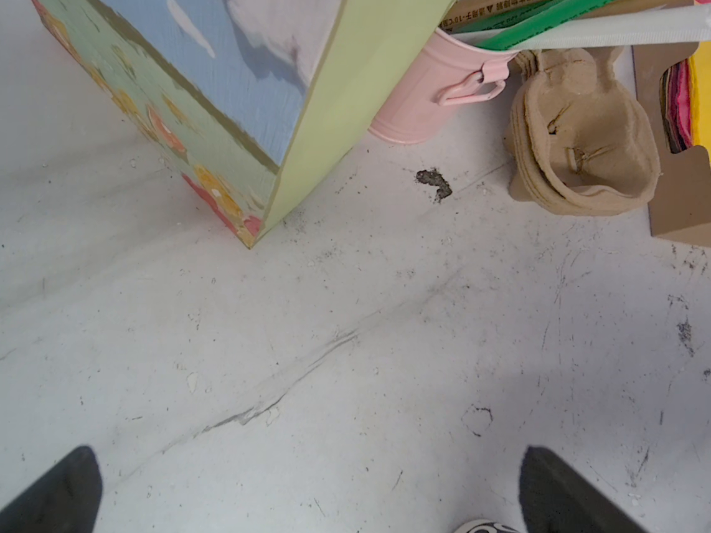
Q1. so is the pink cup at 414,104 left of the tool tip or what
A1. no

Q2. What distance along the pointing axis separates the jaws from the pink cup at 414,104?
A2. approx. 0.232 m

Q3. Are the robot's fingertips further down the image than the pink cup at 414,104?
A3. yes

